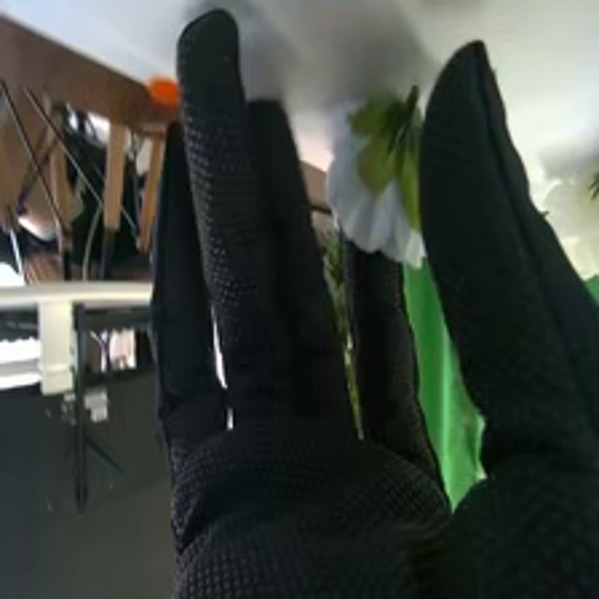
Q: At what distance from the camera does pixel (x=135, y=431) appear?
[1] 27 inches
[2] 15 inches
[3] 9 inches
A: 1
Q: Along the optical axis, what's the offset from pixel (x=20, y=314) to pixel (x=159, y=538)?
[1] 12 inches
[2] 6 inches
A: 2
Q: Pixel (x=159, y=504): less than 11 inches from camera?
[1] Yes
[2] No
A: 2
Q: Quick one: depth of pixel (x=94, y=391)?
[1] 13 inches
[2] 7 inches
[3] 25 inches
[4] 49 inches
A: 3
